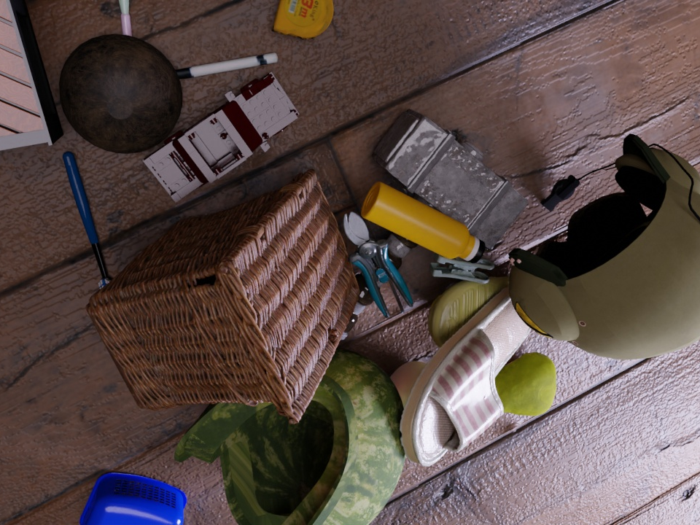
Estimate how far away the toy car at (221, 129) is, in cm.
72.4
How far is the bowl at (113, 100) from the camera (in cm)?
67.9
